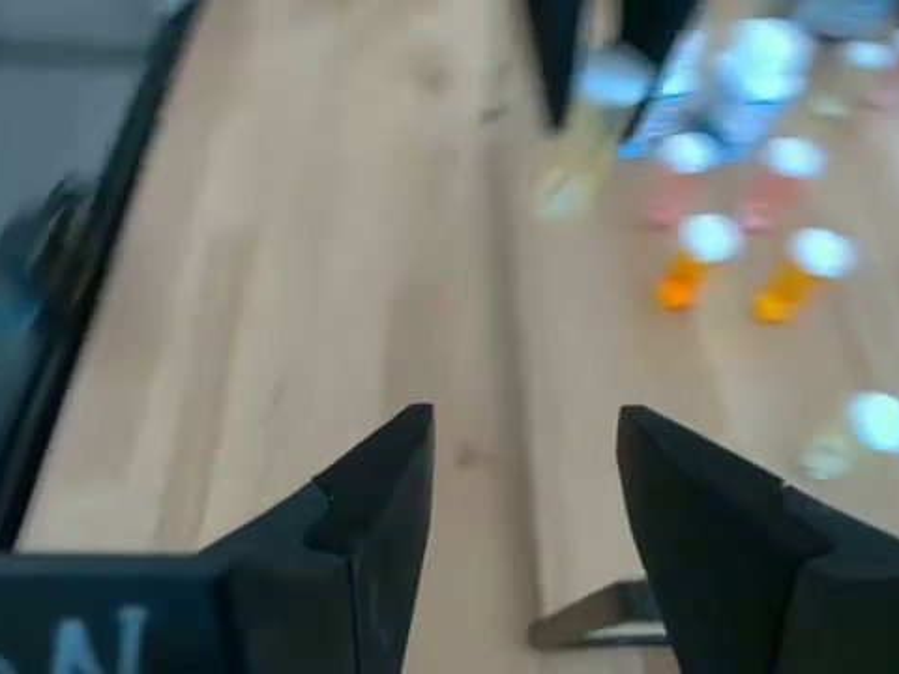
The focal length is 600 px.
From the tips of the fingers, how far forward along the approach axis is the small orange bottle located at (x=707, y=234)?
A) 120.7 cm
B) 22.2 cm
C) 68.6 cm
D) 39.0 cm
B)

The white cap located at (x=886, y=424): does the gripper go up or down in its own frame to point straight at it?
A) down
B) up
A)

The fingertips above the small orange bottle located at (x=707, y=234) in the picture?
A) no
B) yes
A)

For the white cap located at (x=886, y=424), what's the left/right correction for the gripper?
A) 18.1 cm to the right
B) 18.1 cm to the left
A)

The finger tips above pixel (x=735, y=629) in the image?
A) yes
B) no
A)

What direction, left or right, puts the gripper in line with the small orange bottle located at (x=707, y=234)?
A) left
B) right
B)

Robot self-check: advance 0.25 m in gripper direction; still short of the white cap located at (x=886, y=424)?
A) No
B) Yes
A)

